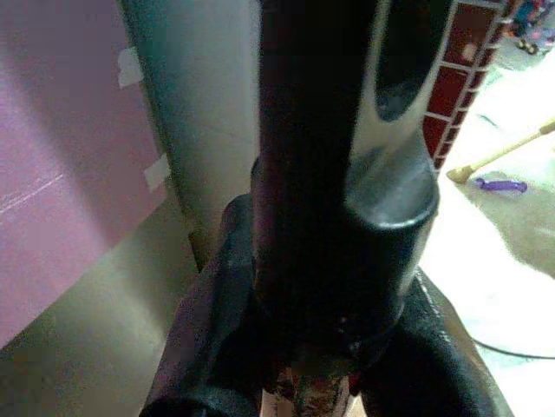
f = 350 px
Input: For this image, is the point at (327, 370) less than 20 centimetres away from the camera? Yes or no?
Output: yes
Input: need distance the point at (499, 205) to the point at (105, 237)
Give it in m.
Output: 1.110
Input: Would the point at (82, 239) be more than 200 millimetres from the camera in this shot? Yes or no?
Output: yes
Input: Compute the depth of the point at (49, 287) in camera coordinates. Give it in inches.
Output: 16.3
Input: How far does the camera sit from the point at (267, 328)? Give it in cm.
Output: 6.1
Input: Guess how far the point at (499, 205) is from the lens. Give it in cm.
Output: 109.7
